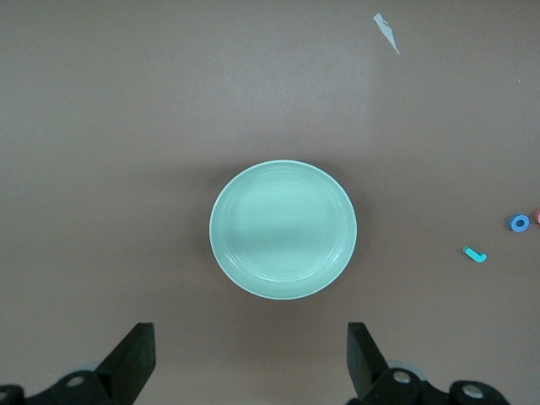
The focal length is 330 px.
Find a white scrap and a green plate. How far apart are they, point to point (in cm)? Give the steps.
White scrap: at (385, 29), depth: about 39.9 cm
Green plate: at (283, 219), depth: about 45.7 cm
Gap across the image: about 26.7 cm
Depth gap = 45.7 - 39.9 = 5.8 cm
Distance = sqrt(gap across the image^2 + depth gap^2) = sqrt(26.7^2 + 5.8^2) = 27.3 cm
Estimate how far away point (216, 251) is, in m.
0.447
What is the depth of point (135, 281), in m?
0.488
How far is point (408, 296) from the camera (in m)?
0.489
